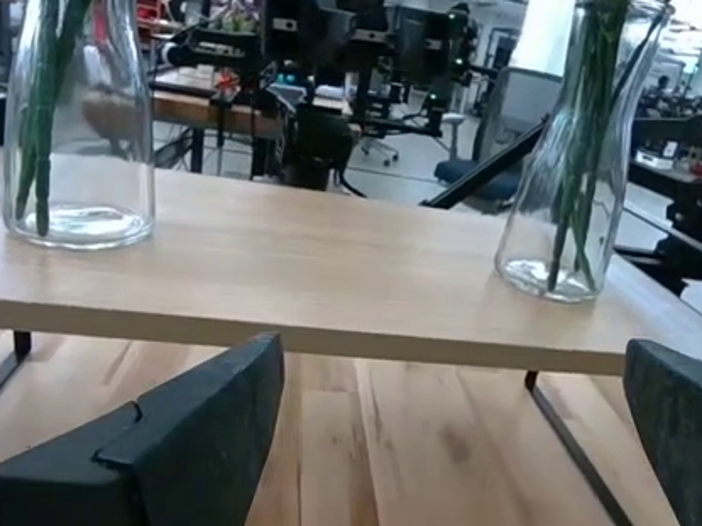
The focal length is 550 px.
the spot at [54, 357] range from camera:
41.0 cm
closest between the spot at [308, 173] and the spot at [58, 256]:
the spot at [58, 256]
the spot at [540, 482] z distance from camera:
35.4 cm
the spot at [525, 205]/the spot at [175, 388] farther from lens:
the spot at [525, 205]
line length the spot at [308, 173] to the spot at [141, 175]:
46.6 cm
depth reading for the spot at [141, 175]:
25.9 cm
est. distance the spot at [525, 205] to the spot at [540, 482]:
19.7 cm
